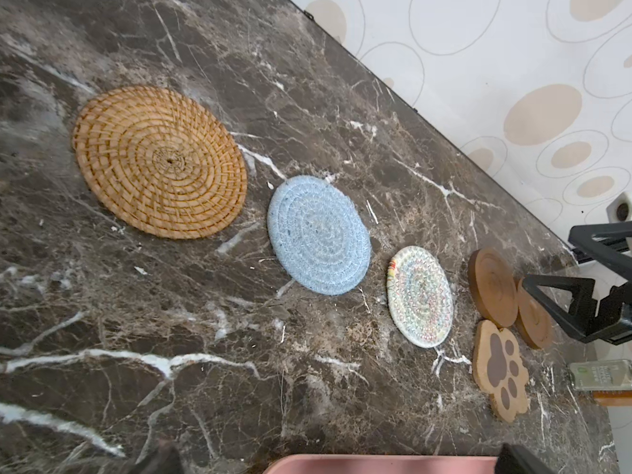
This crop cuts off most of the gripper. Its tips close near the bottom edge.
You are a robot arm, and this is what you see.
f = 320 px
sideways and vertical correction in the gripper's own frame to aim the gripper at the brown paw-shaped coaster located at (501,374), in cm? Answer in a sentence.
To center the brown paw-shaped coaster located at (501,374) on the tool axis, the gripper moves 21.2 centimeters to the right and 19.5 centimeters down.
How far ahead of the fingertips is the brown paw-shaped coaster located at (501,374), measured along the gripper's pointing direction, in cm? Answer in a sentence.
Ignoring sideways offset, the brown paw-shaped coaster located at (501,374) is ahead of the fingertips along the tool axis by 25.6 centimeters.
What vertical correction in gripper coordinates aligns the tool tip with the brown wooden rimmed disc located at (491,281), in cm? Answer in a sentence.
For the arm to point straight at the brown wooden rimmed disc located at (491,281), its up/down shift in the end effector's frame is 11.0 centimeters down.
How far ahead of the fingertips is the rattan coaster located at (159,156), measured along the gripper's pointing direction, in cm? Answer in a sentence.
Ignoring sideways offset, the rattan coaster located at (159,156) is ahead of the fingertips along the tool axis by 17.0 centimeters.
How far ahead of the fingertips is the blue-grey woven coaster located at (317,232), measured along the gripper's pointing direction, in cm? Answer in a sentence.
Ignoring sideways offset, the blue-grey woven coaster located at (317,232) is ahead of the fingertips along the tool axis by 21.2 centimeters.
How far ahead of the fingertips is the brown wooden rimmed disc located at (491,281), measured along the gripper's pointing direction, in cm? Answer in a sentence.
Ignoring sideways offset, the brown wooden rimmed disc located at (491,281) is ahead of the fingertips along the tool axis by 33.6 centimeters.
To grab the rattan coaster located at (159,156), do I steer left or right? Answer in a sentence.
The lateral correction needed for the rattan coaster located at (159,156) is to the left.
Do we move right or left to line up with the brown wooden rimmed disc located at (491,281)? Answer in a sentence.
Relative to the gripper, the brown wooden rimmed disc located at (491,281) is on the right.
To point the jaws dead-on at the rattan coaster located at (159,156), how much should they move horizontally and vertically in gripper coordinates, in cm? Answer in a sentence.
To center the rattan coaster located at (159,156) on the tool axis, the gripper moves 12.0 centimeters to the left and 6.2 centimeters up.
